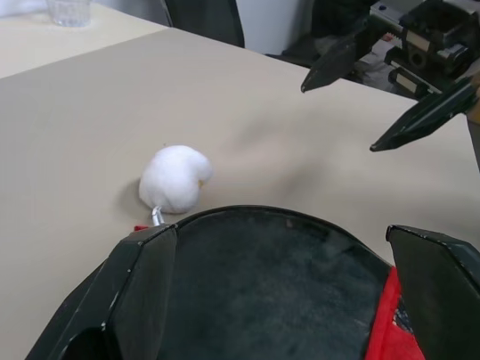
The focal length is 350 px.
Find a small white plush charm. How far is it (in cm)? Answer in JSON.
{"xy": [172, 180], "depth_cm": 27.3}
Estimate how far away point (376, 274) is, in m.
0.255
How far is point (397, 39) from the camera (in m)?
0.241
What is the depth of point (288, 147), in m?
0.392
